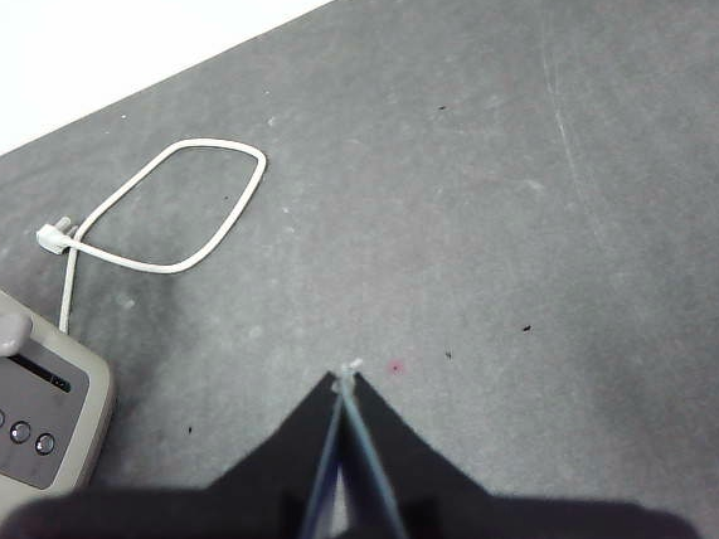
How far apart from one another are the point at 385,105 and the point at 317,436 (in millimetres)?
493

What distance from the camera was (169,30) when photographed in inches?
27.97

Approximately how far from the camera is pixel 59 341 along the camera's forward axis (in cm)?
39.7

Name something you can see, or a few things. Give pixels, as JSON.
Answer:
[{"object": "cable", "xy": [179, 205]}]

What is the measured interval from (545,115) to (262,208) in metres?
0.26

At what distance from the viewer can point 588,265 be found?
37.4 cm

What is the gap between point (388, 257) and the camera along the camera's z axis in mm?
438

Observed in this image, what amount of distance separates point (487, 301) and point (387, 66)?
313 millimetres

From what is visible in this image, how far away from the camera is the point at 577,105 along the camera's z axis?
0.46 metres

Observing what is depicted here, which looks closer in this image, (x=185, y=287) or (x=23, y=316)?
(x=23, y=316)

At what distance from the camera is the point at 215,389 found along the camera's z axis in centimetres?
42.2

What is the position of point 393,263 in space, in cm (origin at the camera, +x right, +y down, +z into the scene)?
(2.6, -0.4, 43.3)

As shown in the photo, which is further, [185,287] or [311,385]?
[185,287]

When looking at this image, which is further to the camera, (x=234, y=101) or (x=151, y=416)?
(x=234, y=101)

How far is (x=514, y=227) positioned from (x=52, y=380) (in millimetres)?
336

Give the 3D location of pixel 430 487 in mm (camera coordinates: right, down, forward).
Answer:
(10, 31, 81)

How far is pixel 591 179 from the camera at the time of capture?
41.3cm

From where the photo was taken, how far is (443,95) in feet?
1.73
